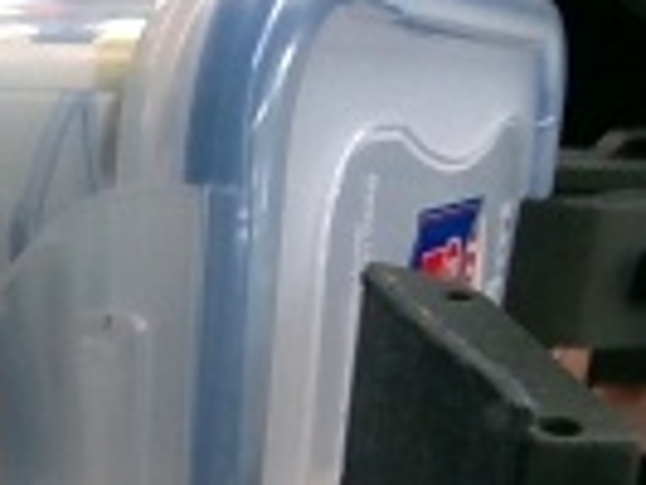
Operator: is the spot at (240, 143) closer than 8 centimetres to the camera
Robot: No.
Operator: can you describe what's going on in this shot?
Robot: a translucent plastic container fills much of the view, with a small colourful label on its side. dark gripper parts with holes in them are in front of it and off to the right, and the background at the top right is nearly black.
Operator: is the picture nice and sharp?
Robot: no, it's pretty blurry and low in detail.
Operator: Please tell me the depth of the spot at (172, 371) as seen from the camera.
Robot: 10.3 centimetres.
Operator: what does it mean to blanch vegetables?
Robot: boil them briefly, then cool them in ice water
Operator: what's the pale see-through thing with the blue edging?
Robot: it looks like a clear plastic storage container with blue trim.
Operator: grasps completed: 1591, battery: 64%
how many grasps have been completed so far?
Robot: 1591 grasps have been completed.
